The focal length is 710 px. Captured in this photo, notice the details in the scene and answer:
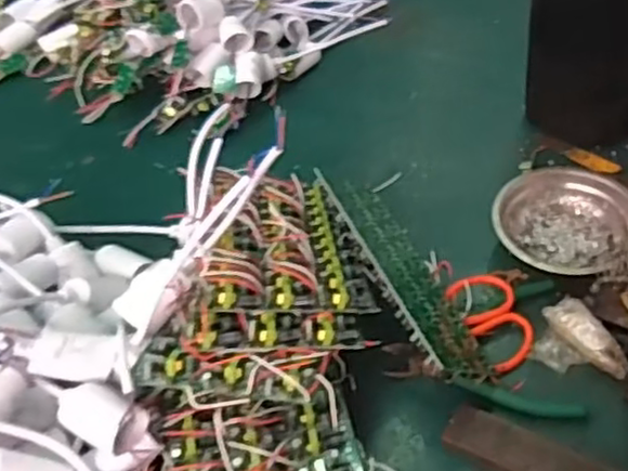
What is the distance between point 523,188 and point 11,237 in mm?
408

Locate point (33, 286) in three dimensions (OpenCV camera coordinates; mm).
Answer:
(-193, 33, 592)

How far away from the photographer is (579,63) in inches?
25.67

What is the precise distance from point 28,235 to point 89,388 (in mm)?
175

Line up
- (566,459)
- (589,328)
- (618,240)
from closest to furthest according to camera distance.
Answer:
1. (566,459)
2. (589,328)
3. (618,240)

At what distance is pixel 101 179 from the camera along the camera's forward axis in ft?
2.579

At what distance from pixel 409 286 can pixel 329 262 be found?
0.203 ft

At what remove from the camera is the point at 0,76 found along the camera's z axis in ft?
2.978

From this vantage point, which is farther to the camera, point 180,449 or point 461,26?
point 461,26

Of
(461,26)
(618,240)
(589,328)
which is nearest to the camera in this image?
(589,328)

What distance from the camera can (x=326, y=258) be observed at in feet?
1.759

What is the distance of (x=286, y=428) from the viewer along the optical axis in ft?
1.602

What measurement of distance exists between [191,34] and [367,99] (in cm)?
19.5

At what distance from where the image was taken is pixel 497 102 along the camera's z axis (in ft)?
2.596

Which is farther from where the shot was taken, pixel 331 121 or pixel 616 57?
pixel 331 121

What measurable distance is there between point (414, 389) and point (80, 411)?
0.699ft

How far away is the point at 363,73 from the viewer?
84.8 cm

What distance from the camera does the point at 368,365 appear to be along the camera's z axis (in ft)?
1.822

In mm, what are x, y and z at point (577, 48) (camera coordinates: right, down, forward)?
(255, -183, 643)

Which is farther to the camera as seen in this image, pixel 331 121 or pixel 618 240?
pixel 331 121

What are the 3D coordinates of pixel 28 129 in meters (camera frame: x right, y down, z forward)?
(-0.284, -0.116, 0.832)

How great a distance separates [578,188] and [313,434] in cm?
31.5

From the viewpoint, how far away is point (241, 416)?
0.498 m
